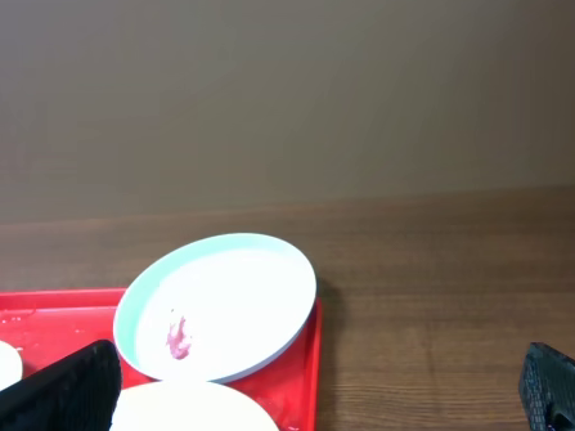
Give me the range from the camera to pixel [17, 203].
678 millimeters, roughly.
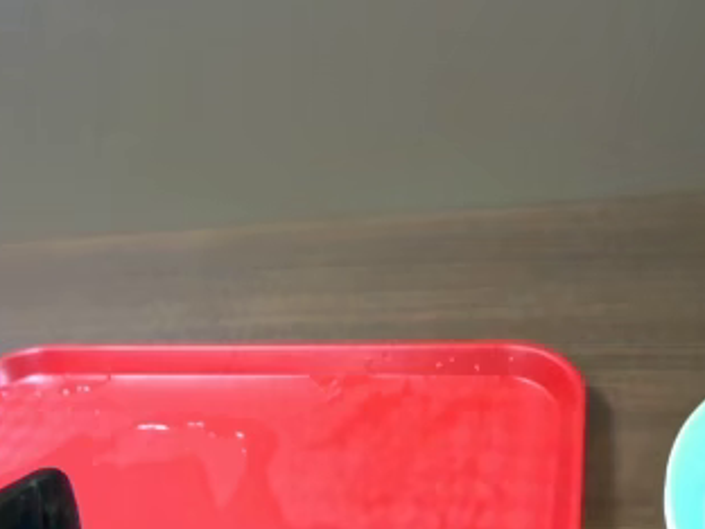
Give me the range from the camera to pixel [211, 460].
403 millimeters, roughly.
